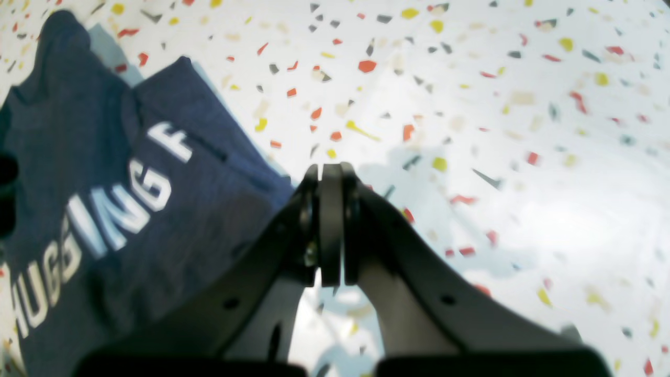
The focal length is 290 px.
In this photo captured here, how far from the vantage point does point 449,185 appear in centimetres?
21.5

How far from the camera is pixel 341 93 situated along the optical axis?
0.796ft

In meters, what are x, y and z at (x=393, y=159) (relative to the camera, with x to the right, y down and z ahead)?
(0.046, -0.023, 0.225)

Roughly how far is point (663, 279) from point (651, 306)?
2.0 centimetres

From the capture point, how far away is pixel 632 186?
0.20 m

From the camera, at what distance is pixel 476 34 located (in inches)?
9.45

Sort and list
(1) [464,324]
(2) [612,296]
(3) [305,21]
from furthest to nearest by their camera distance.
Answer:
(3) [305,21]
(2) [612,296]
(1) [464,324]

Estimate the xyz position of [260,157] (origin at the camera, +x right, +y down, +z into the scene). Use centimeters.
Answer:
(-6.2, -2.6, 23.9)

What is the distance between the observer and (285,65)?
9.96 inches

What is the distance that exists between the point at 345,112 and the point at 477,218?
5.11 inches

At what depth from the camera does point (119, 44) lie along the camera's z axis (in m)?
0.28

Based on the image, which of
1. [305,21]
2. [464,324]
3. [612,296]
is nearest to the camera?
[464,324]

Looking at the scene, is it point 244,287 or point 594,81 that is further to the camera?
point 594,81

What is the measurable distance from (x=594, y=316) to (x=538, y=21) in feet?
0.75

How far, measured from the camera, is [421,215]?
21.3 cm

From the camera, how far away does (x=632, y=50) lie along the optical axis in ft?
0.74

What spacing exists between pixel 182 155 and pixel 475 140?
0.786ft

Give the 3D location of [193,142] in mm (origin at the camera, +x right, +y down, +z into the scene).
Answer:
(-122, -40, 246)

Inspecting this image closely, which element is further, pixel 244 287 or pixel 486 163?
pixel 486 163

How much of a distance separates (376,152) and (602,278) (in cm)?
17.4

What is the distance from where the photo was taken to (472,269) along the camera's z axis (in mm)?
199

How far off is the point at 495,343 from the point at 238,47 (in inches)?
11.32
